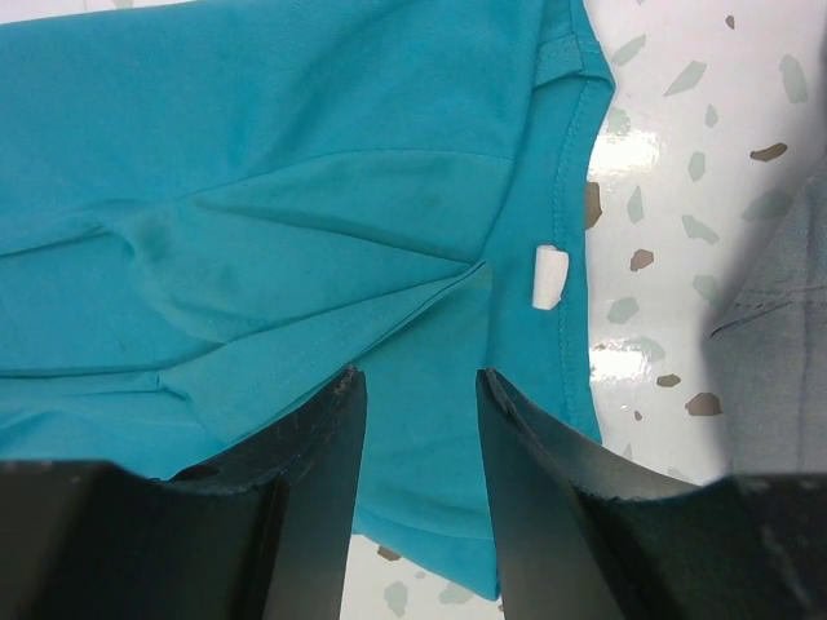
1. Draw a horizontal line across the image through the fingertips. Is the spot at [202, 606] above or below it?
below
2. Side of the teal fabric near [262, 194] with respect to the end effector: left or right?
left
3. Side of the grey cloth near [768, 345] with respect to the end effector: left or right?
right
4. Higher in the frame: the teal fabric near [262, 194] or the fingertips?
the teal fabric near [262, 194]
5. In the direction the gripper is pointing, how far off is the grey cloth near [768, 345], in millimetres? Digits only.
36
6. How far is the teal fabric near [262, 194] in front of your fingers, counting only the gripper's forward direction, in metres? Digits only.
0.102
